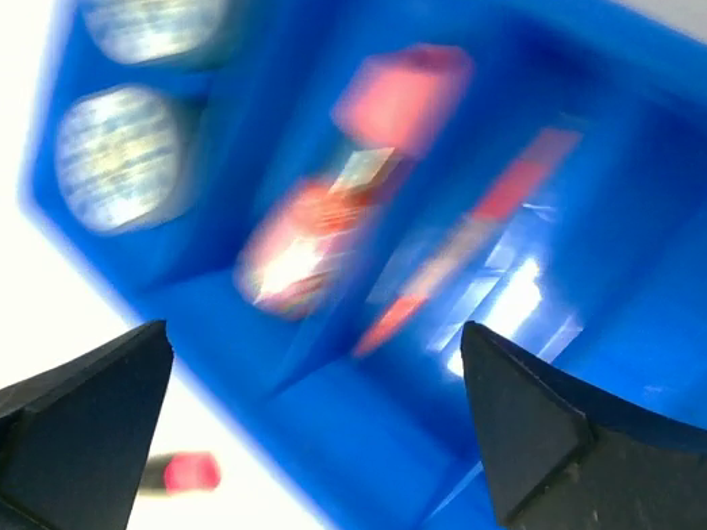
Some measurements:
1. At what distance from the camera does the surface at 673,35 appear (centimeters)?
13.9 cm.
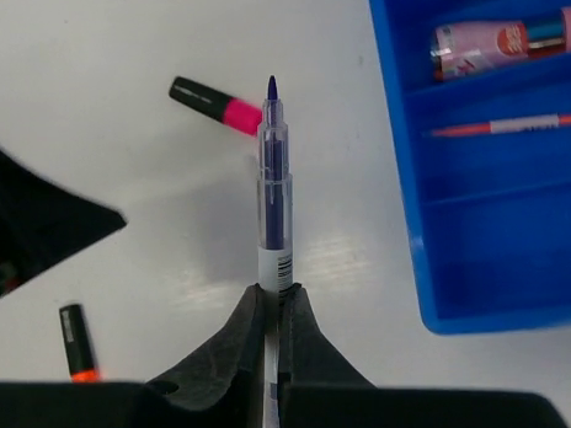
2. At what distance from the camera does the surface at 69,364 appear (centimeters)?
50.2 cm.
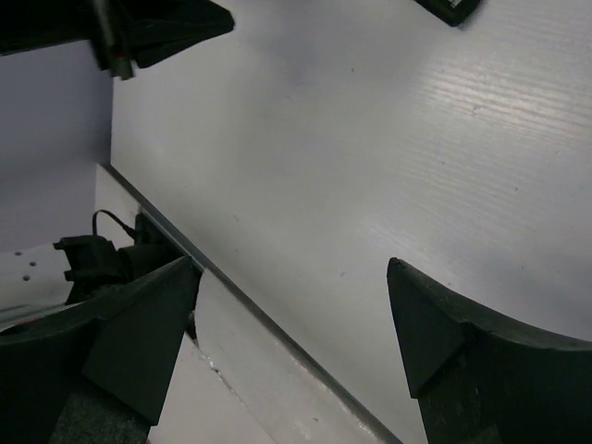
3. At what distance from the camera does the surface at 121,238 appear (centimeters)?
70.0 cm.
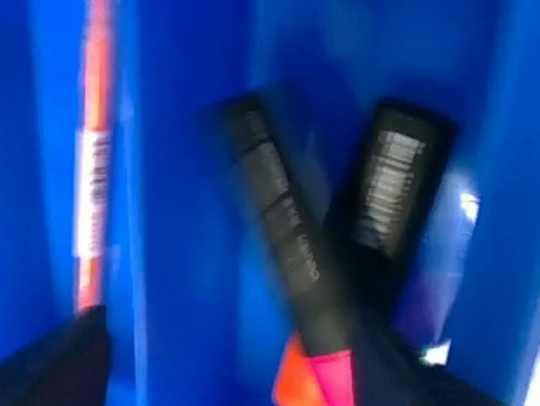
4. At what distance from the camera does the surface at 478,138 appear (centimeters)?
18.2 cm.
